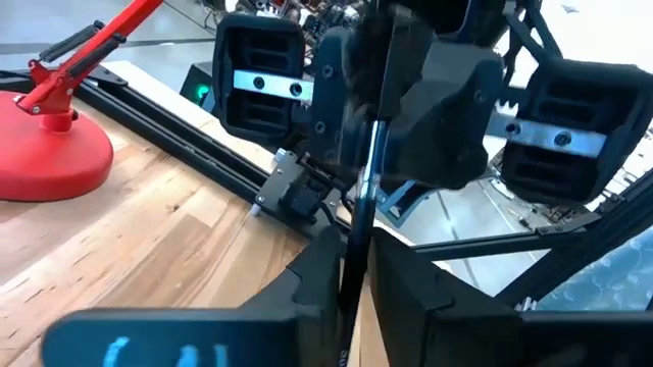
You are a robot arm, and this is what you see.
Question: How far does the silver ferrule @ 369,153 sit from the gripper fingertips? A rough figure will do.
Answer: About 3 centimeters.

